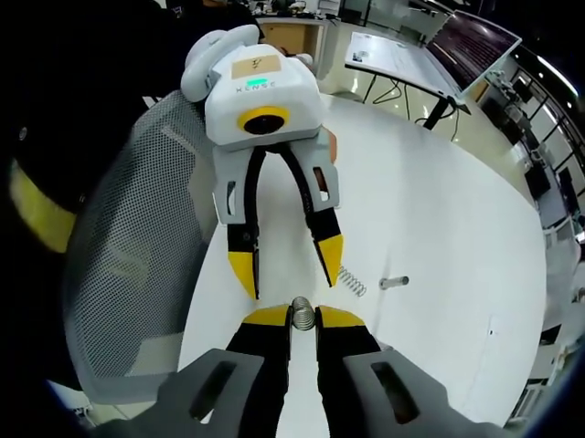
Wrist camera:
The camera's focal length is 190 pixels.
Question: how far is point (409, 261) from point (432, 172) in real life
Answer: Approximately 8.4 inches

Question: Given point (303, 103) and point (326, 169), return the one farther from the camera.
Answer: Point (326, 169)

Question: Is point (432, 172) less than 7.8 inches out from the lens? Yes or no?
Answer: No

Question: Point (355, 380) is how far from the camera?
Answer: Approximately 1.7 inches

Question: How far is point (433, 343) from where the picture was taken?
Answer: Approximately 8.4 inches

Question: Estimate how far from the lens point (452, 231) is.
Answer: Approximately 11.3 inches

